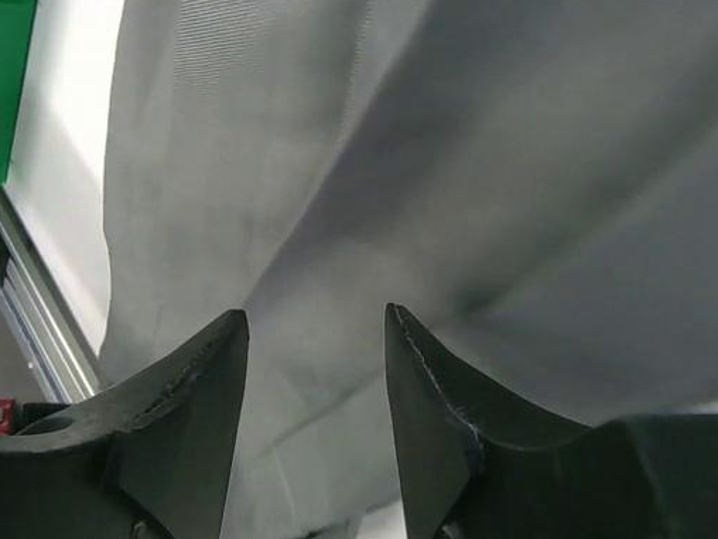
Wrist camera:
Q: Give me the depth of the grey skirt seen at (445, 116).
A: 168 millimetres.
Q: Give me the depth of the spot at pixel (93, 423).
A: 74 millimetres.
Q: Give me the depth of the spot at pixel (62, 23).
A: 344 millimetres.
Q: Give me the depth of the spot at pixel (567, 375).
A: 168 millimetres.
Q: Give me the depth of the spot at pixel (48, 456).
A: 46 millimetres.
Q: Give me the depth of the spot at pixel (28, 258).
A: 478 millimetres.
